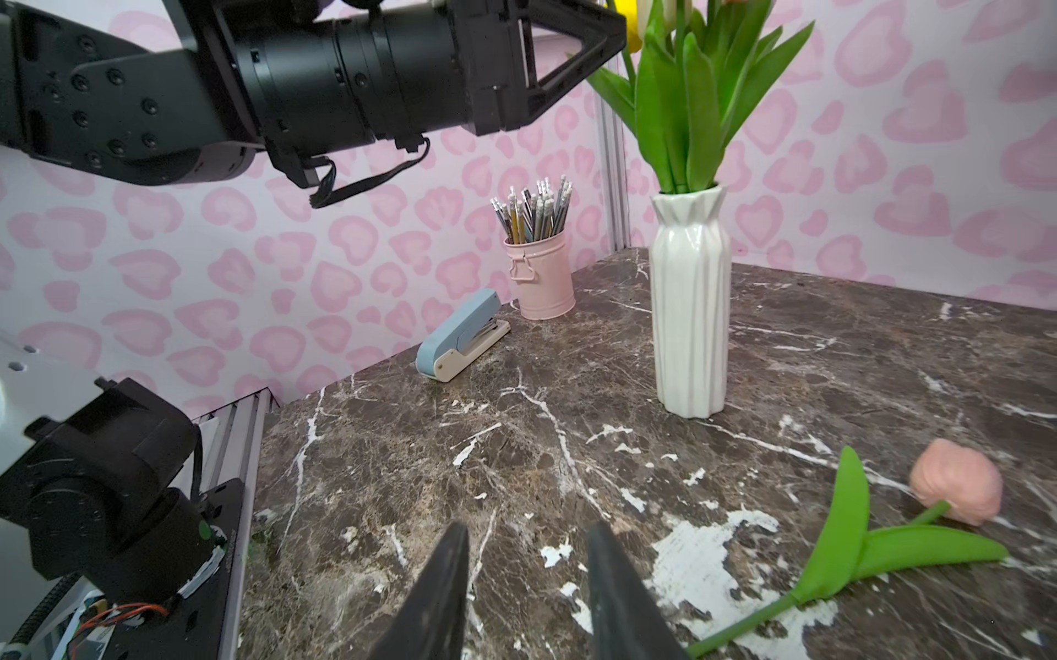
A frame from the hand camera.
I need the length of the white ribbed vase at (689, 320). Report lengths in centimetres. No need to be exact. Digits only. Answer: 18
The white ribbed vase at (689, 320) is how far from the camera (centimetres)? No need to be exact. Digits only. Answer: 29
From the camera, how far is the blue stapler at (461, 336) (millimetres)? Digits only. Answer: 486
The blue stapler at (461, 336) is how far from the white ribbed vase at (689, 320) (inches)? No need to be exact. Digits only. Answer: 11
